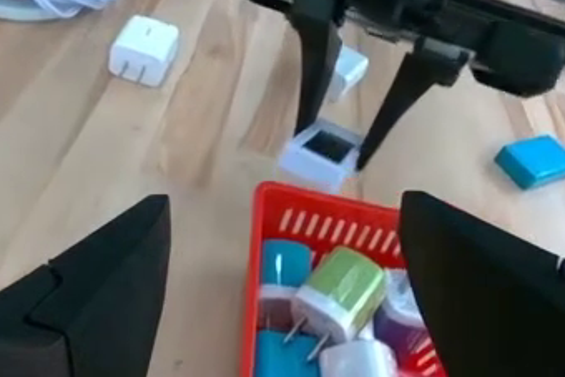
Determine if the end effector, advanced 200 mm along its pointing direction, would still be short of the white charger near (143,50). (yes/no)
yes

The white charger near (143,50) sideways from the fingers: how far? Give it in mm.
84 mm to the left

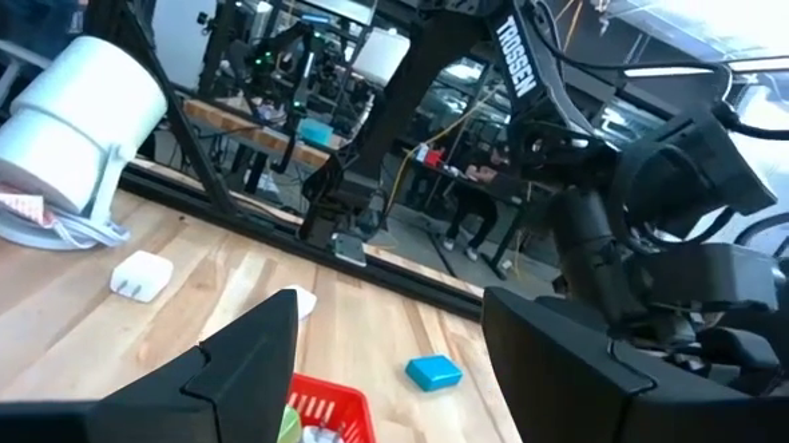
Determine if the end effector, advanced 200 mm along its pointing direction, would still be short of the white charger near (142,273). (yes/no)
yes

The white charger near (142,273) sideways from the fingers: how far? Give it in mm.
211 mm to the left

